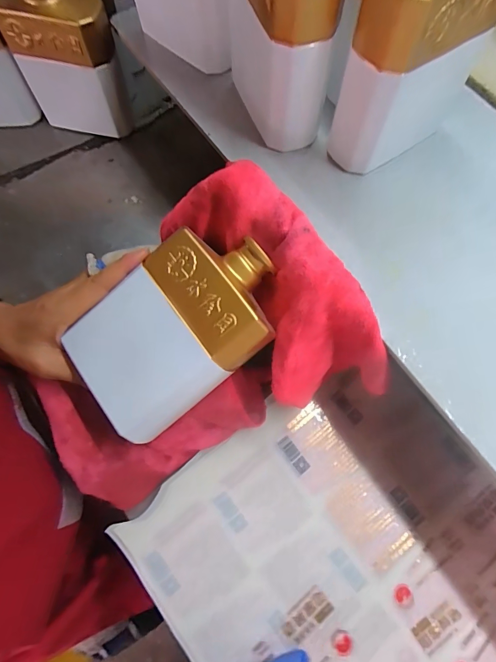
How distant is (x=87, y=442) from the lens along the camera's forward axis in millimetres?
310

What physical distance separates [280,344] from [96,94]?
0.407m

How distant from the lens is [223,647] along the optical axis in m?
0.304

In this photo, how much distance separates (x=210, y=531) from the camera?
13.09 inches

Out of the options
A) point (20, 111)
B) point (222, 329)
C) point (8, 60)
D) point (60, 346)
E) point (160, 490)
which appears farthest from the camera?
point (20, 111)

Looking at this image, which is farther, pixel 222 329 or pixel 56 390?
pixel 56 390

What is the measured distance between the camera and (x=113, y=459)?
12.14 inches

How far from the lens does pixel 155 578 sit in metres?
0.318

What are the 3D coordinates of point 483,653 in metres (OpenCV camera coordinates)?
(0.202, 0.275, 0.307)

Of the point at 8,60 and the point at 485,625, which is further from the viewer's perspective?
the point at 8,60

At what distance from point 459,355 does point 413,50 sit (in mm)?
245

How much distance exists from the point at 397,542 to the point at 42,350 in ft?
1.153

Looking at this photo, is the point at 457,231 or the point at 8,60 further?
the point at 8,60

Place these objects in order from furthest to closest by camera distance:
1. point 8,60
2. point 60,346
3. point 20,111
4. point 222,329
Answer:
point 20,111, point 8,60, point 60,346, point 222,329

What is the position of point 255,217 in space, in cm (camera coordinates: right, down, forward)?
(0.6, -8.8, 28.4)

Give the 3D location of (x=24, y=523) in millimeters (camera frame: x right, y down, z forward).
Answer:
(-159, 138, 268)

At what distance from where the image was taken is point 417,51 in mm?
225

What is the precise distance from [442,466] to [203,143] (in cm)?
49.9

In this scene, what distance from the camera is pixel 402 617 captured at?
31.4 centimetres

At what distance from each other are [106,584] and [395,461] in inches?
14.06

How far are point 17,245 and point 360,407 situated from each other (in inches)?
16.66

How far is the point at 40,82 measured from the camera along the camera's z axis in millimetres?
455

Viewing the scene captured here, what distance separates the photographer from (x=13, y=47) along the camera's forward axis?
42.0cm
